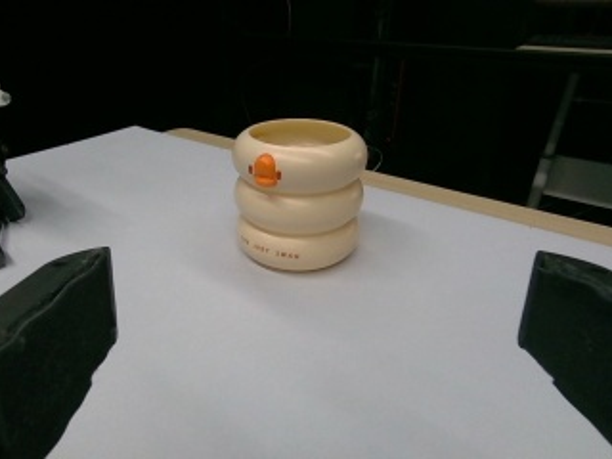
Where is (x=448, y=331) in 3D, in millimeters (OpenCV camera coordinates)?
(90, 65, 271)

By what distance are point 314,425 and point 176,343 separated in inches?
3.91

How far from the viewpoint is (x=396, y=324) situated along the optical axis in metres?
0.276

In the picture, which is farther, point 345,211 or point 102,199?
point 102,199

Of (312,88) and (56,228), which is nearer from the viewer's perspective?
(56,228)

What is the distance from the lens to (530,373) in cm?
24.2

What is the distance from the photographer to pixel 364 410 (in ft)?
0.708

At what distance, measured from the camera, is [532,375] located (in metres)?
0.241

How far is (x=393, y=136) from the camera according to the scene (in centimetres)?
190.1

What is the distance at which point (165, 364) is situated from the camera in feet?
0.777

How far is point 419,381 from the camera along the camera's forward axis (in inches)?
9.22

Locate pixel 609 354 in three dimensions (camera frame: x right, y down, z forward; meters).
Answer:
(0.052, 0.021, 0.075)

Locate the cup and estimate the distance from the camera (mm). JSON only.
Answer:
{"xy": [301, 196], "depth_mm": 291}

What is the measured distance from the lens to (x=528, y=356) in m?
0.252

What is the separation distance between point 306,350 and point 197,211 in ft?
0.712

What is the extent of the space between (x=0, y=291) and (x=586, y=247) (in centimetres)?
47.0

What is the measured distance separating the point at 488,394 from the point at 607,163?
163.3cm

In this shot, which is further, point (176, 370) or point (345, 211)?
point (345, 211)
